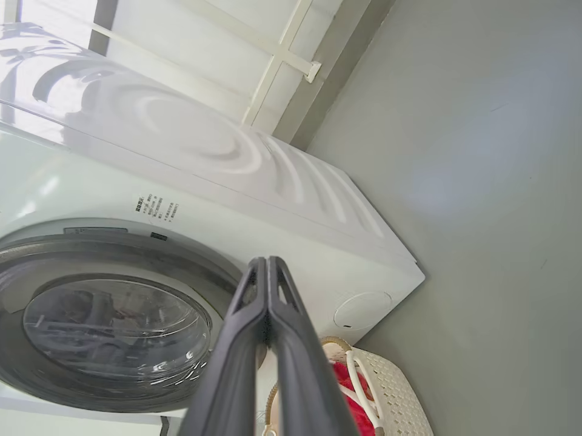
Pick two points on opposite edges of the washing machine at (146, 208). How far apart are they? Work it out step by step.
Actual size: about 70.1 cm
Opposite edges: (146, 77), (146, 412)
Apparent size = 412 - 77 = 335 px
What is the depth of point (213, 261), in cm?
42.5
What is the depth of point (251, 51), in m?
1.160
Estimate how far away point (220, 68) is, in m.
1.185
